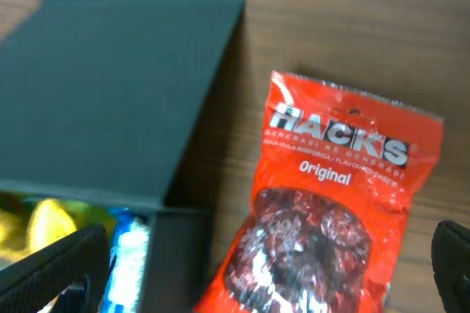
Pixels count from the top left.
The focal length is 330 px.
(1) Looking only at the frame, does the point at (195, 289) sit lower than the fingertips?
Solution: Yes.
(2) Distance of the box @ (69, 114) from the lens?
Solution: Roughly 20.8 cm.
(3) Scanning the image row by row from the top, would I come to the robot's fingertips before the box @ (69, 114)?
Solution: No.
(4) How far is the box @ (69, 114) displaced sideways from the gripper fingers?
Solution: Around 12.4 cm to the left.
